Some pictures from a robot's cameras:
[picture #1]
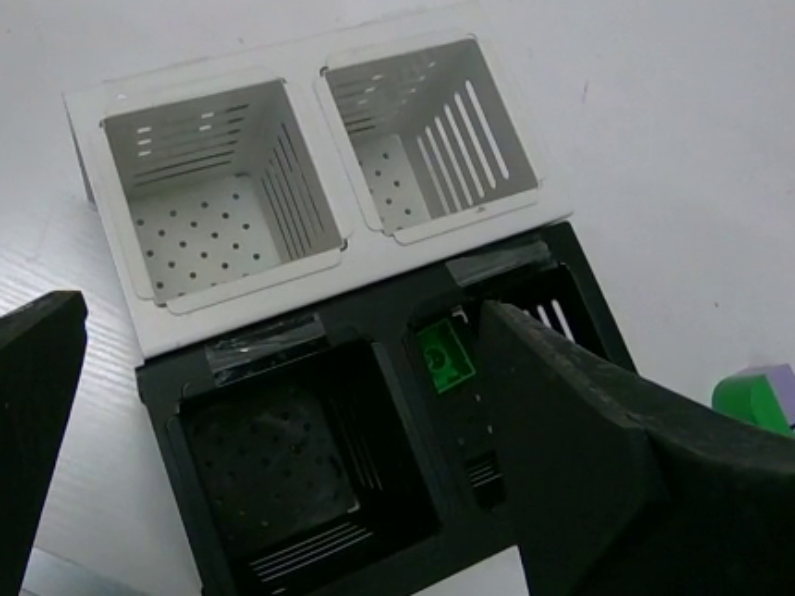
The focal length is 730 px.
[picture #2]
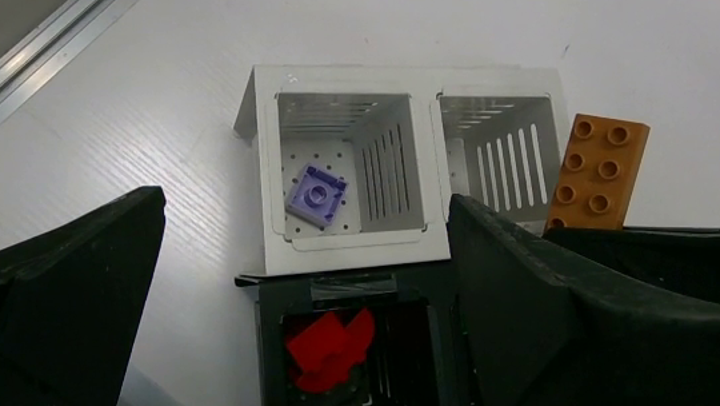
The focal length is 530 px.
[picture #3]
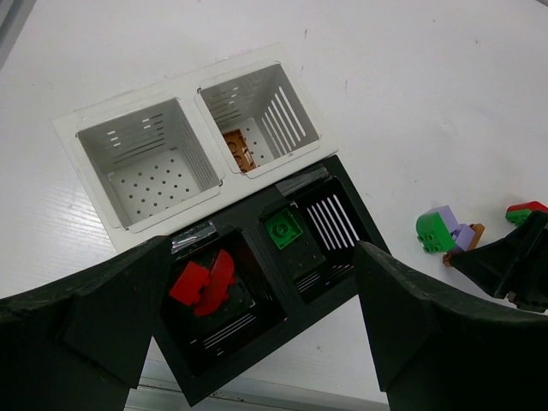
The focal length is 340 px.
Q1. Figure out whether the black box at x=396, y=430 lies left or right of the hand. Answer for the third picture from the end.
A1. right

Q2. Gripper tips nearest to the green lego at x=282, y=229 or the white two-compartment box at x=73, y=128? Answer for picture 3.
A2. the white two-compartment box

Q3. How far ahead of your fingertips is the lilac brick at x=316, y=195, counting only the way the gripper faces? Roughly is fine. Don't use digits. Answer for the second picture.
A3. twelve centimetres

